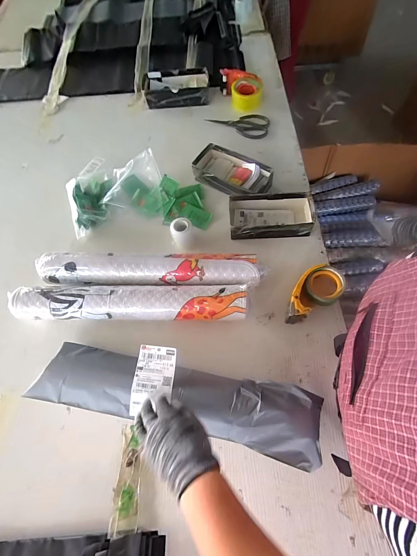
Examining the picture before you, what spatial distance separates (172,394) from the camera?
0.450 m

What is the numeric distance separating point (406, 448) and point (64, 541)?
571 millimetres

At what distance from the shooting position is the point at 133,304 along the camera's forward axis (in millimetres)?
559

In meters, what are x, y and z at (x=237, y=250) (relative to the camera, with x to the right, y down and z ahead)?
(0.087, -0.072, 0.709)

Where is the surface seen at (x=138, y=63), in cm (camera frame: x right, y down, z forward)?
(-26.9, -85.8, 114.7)

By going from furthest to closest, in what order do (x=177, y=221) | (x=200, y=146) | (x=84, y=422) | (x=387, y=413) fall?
(x=200, y=146) > (x=177, y=221) > (x=84, y=422) > (x=387, y=413)

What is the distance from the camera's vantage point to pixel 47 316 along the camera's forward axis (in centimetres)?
59.9

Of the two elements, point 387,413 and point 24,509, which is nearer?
point 387,413

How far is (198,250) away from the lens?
712 mm

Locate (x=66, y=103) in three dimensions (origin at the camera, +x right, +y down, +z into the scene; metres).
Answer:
(-0.505, -0.628, 1.052)

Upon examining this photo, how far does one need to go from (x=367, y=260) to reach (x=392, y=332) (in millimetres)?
950

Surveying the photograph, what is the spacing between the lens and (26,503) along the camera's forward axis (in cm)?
46.7

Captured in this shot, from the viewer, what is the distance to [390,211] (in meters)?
1.273

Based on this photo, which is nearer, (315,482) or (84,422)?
(315,482)

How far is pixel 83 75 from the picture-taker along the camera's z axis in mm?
1113

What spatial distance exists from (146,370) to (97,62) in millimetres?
1255

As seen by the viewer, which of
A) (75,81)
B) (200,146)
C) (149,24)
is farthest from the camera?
(149,24)

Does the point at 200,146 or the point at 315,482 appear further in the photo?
the point at 200,146

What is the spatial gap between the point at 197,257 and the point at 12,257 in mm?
752

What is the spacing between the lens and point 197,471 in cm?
31.4

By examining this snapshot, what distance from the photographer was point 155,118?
3.294 feet

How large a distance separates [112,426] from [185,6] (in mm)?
1841

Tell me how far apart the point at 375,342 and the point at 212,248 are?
49.8 centimetres
